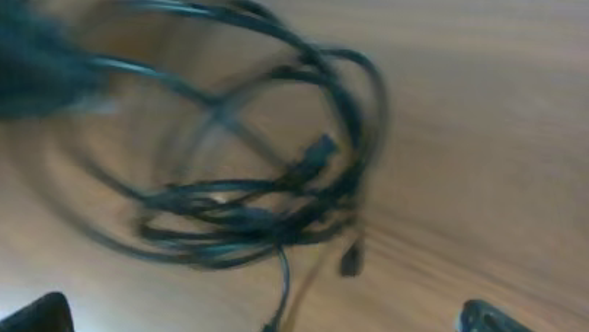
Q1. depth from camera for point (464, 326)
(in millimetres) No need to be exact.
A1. 95 millimetres

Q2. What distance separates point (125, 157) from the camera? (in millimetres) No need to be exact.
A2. 654 millimetres

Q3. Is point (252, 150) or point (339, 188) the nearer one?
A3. Point (339, 188)

